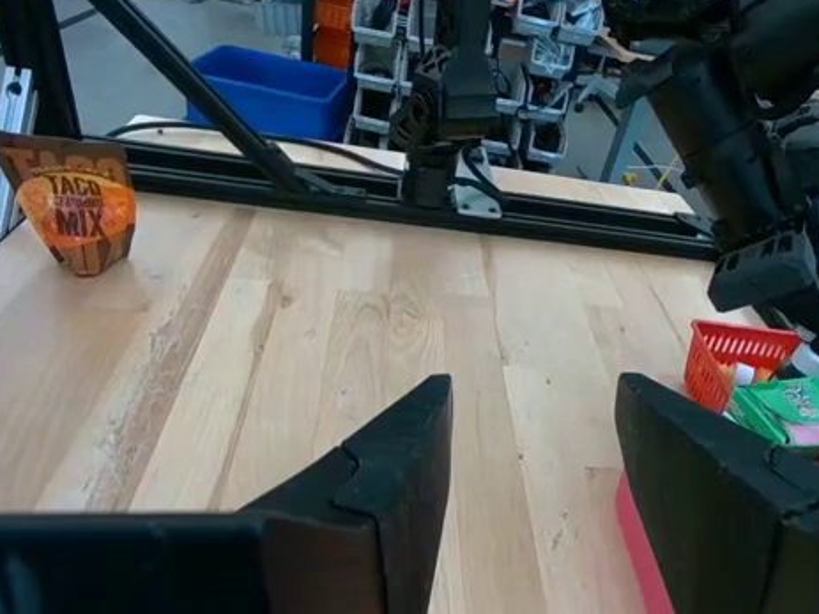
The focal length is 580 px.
**Width across the taco mix packet, please.
Options: 85 millimetres | 43 millimetres**
85 millimetres

